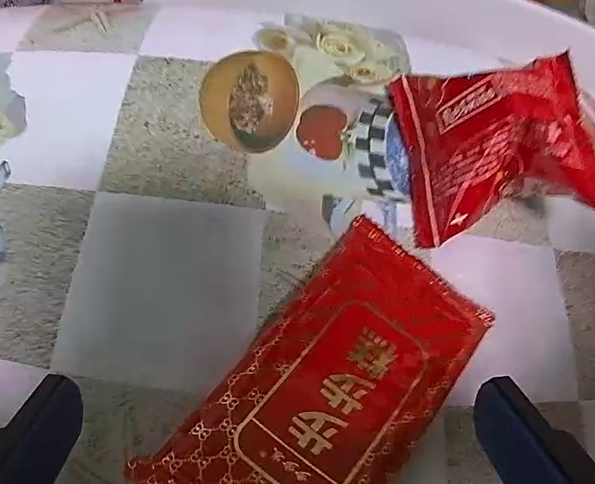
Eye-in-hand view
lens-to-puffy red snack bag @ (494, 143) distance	14.5 cm
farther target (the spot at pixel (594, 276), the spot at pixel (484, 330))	the spot at pixel (594, 276)
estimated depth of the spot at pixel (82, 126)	16.5 cm
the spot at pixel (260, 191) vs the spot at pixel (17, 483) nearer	the spot at pixel (17, 483)
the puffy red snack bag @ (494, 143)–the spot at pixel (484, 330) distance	6.4 cm
